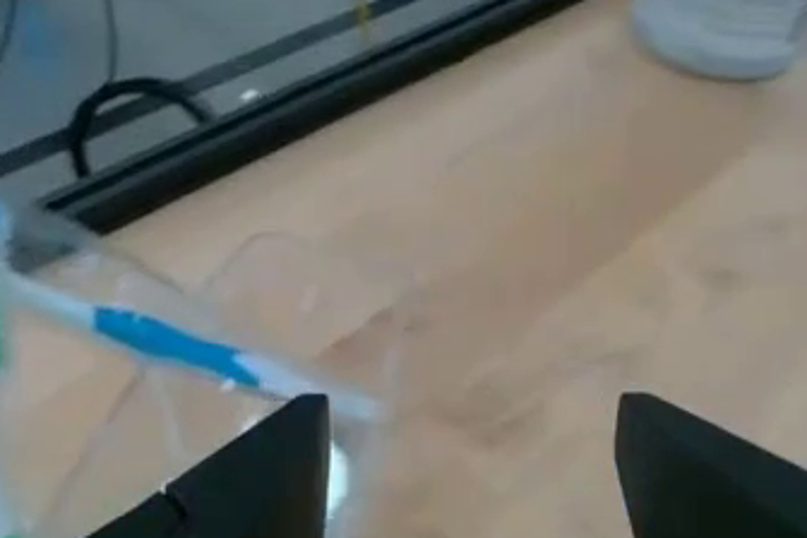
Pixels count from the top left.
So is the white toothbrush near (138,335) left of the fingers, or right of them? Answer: Left.
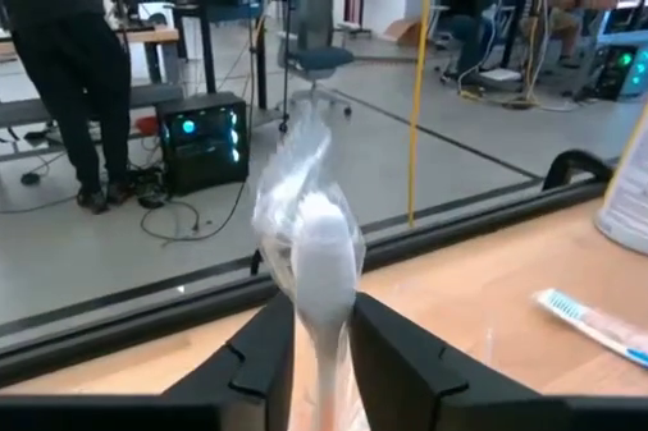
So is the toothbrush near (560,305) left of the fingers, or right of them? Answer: Right.
